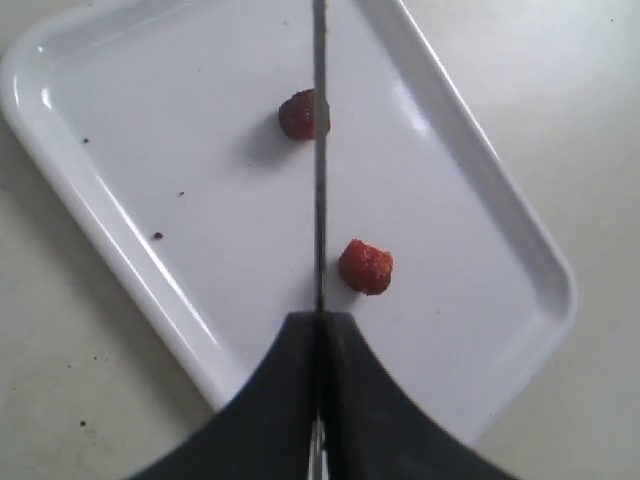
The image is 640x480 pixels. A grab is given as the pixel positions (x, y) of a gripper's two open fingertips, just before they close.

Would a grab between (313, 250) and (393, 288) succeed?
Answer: Yes

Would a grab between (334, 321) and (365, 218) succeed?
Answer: Yes

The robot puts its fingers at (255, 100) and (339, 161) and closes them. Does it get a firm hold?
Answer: Yes

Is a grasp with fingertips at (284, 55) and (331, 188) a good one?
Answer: Yes

